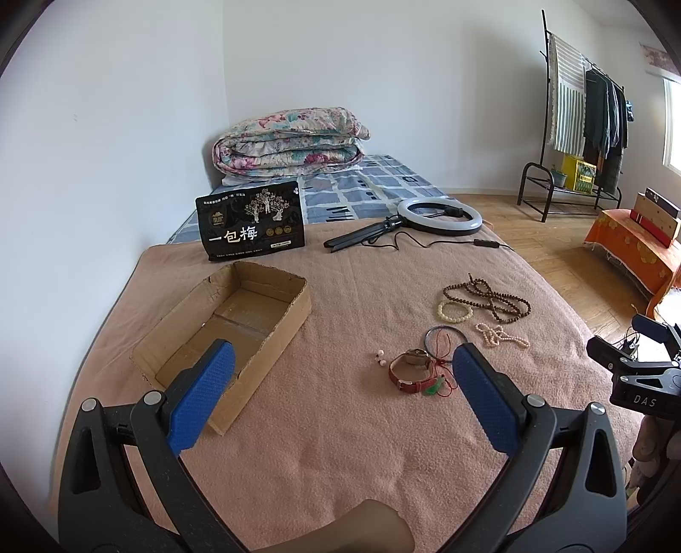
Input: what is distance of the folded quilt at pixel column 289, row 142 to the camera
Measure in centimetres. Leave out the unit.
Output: 110.0
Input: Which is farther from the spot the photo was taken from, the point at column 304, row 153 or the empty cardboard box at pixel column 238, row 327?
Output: point at column 304, row 153
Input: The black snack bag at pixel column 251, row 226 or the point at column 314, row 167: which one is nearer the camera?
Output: black snack bag at pixel column 251, row 226
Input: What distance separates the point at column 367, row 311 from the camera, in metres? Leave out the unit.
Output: 0.423
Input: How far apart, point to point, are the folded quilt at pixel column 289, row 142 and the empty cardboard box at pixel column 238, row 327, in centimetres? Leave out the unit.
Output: 98.6
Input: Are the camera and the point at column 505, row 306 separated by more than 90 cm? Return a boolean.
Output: False
